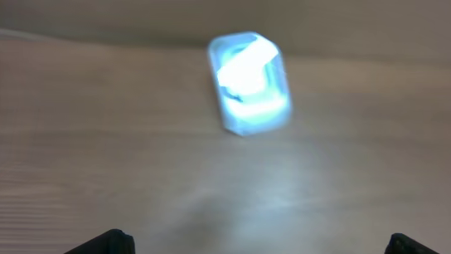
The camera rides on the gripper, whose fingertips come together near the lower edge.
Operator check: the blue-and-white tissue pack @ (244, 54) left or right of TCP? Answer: left
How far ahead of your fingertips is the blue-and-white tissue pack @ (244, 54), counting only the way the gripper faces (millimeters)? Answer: 339
